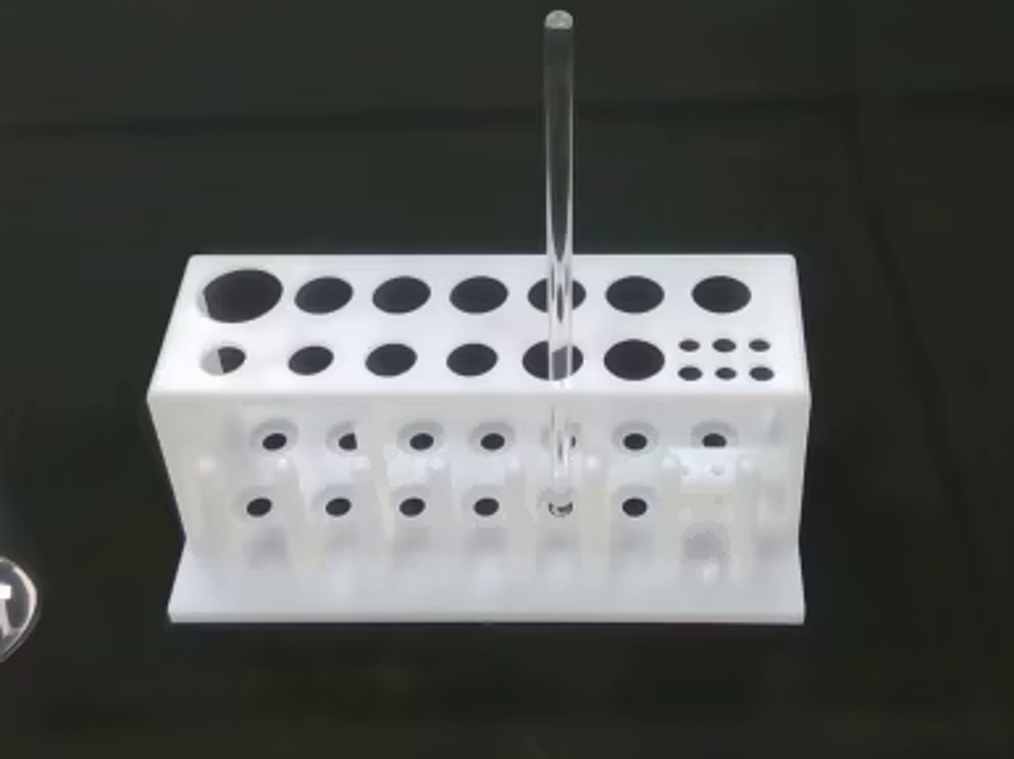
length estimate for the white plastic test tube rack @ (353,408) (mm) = 227
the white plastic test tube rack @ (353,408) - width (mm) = 131
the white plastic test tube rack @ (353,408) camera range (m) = 0.554
